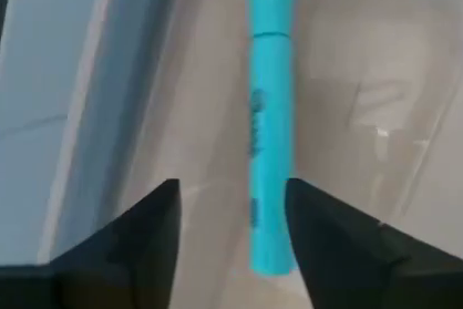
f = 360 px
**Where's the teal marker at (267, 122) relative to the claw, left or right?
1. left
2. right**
2.

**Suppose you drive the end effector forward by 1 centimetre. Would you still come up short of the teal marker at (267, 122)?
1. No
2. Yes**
2.

